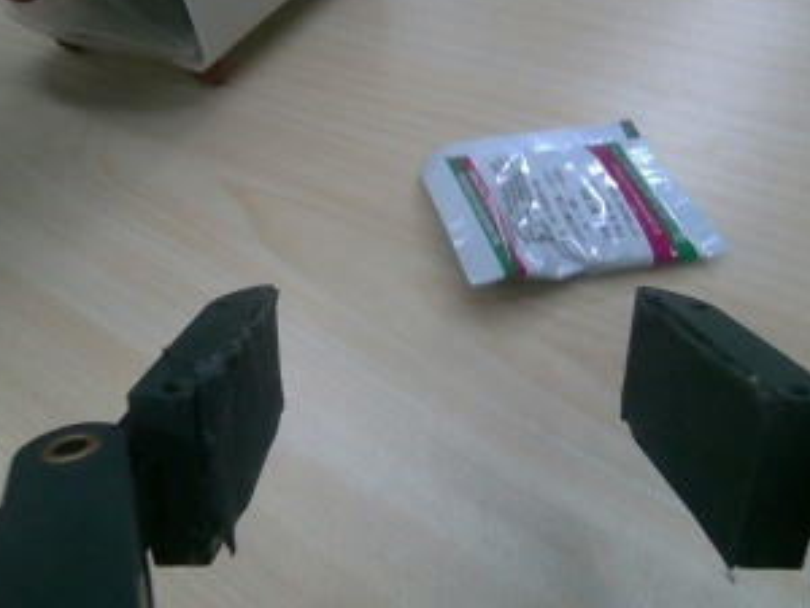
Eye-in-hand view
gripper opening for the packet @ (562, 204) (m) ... 0.081
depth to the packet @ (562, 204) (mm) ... 186
